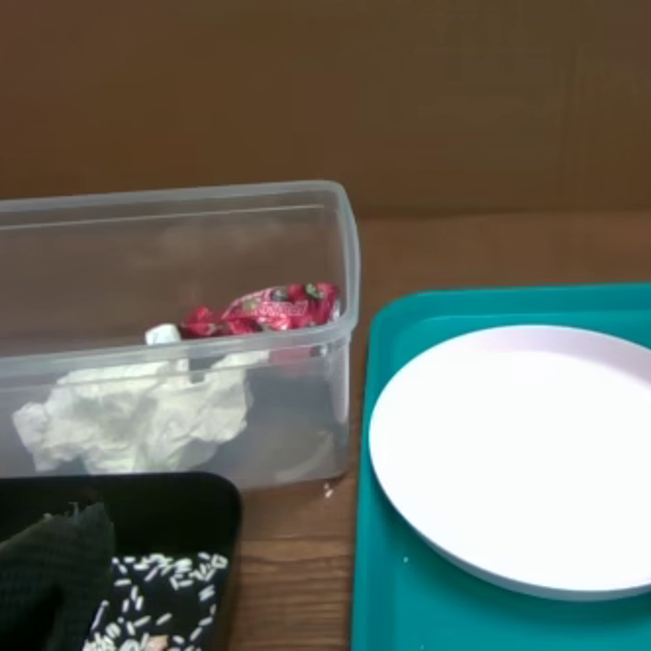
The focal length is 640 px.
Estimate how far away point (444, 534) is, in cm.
28.5
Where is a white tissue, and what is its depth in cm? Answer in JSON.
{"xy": [128, 418], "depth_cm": 27.9}
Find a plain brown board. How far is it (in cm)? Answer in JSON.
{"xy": [471, 79], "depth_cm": 55.8}
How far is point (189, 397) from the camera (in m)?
0.28
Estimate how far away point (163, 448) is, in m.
0.29
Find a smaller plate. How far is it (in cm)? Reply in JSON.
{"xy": [563, 455], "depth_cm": 33.1}
